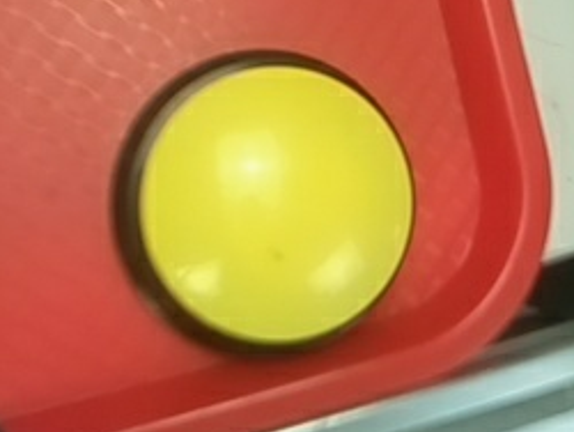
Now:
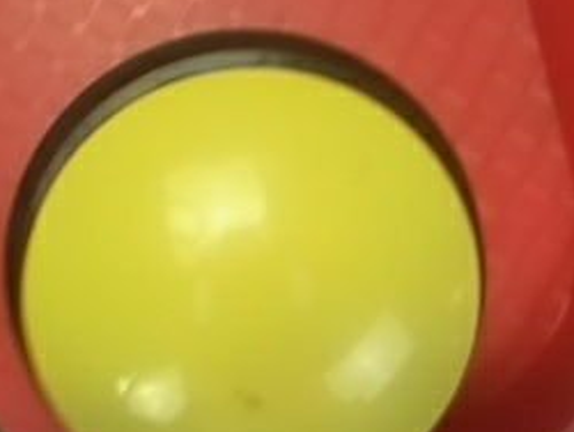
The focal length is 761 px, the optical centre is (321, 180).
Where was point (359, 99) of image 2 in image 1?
[348, 89]
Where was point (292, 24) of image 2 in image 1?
[301, 51]
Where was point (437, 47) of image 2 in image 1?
[391, 72]
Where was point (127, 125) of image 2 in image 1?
[215, 94]
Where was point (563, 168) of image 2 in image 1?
[469, 156]
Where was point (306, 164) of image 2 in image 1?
[317, 123]
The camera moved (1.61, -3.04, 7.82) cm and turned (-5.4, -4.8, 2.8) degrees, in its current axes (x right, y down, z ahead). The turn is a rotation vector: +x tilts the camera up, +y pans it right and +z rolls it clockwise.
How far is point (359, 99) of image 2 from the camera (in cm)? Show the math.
Match in image 1: (348, 89)
Lens distortion: small
Without the rotation = (348, 89) rotated by (5.4, 4.8, -2.8) degrees = (407, 12)
Disparity in y = 12 − 99 = -87 px
Pixels from centre = 12 − 180 = -168 px
Depth = (focal length × move down − pixels from centre × move ahead) ÷ disparity = (761 × (-3.04) − (-168) × 7.82) ÷ (-87) = (-2313.44 − (-1313.76)) ÷ (-87) = -999.68 ÷ (-87) = 11.5 cm
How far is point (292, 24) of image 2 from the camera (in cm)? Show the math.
Match in image 1: (301, 51)
Lens distortion: small
Without the rotation = (301, 51) rotated by (5.4, 4.8, -2.8) degrees = (357, -25)
Disparity in x = 357 − 292 = 65 px
Pixels from centre = 357 − 321 = 36 px
Depth = (focal length × move right − pixels from centre × move ahead) ÷ disparity = (761 × 1.61 − 36 × 7.82) ÷ 65 = (1225.21 − 281.52) ÷ 65 = 943.69 ÷ 65 = 14.5 cm
